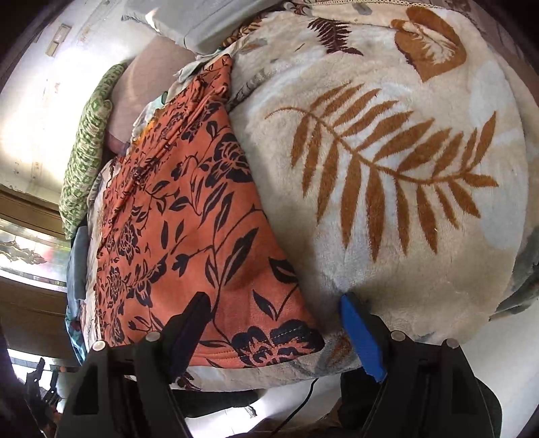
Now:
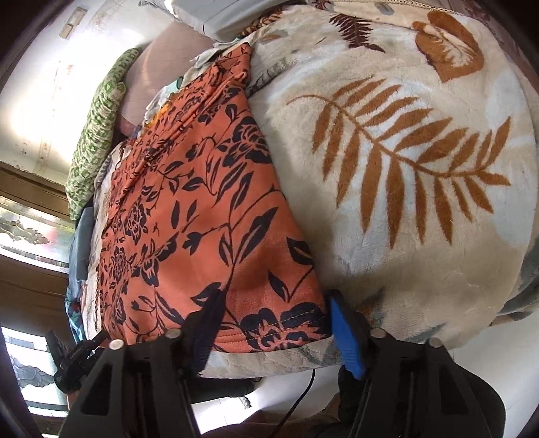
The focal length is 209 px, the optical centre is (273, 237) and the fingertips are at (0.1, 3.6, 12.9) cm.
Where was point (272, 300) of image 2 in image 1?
[259, 318]
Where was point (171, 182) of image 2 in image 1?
[159, 202]
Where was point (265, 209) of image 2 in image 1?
[246, 230]
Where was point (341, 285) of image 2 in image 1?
[327, 300]
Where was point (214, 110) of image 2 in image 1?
[196, 126]
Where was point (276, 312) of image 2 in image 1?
[264, 329]
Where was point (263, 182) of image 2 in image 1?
[244, 202]
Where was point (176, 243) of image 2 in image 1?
[166, 265]
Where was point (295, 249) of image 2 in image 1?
[278, 268]
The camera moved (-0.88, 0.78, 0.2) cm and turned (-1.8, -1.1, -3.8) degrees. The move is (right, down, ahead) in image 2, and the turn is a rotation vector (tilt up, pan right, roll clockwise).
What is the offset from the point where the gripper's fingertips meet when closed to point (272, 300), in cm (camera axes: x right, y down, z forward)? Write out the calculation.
Same point in image 1: (259, 318)
Lens distortion: small
Without the rotation = (259, 318) rotated by (1.8, 1.1, 3.8) degrees = (258, 309)
Parallax in x = 258 - 272 = -14 px
Pixels from centre = 258 - 273 = -15 px
Depth = (focal length * move right - pixels from centre * move ahead) / parallax = (209 * (-0.88) - (-15) * 0.2) / (-14) = (-183.92 - (-3)) / (-14) = -180.92 / (-14) = 12.9 cm
Right of the camera = (x - centre x) * depth / focal length = (272 - 273) * 12.9 / 209 = -0.1 cm
Down from the camera = (y - centre y) * depth / focal length = (300 - 237) * 12.9 / 209 = 3.9 cm
Offset = (right, down, depth) - fingertips = (-0.1, 3.9, 12.9) - (0.1, 3.6, 12.9) = (-0.2, 0.3, 0.0) cm
Between the fingers? yes
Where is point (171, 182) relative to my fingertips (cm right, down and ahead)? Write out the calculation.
Same point in image 1: (159, 202)
Lens distortion: too large to triangulate
Depth ~ 22.3 cm
Right of the camera ~ -12.3 cm
Down from the camera ~ -6.6 cm
Offset = (right, down, depth) - fingertips = (-12.3, -6.6, 22.3) - (0.1, 3.6, 12.9) = (-12.4, -10.2, 9.4) cm
Between the fingers? no
